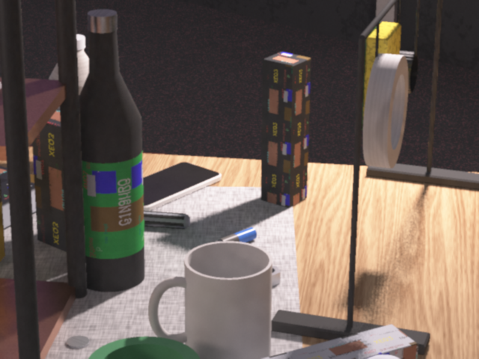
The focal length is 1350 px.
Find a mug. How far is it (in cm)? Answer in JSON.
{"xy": [222, 303], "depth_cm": 126.9}
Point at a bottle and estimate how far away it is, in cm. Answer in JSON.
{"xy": [111, 166], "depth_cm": 140.8}
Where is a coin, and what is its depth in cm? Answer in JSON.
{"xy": [78, 342], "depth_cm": 135.7}
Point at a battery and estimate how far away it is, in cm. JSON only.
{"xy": [241, 236], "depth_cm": 157.0}
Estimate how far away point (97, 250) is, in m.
1.445
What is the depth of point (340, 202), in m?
1.698
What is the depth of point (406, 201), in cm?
170.2
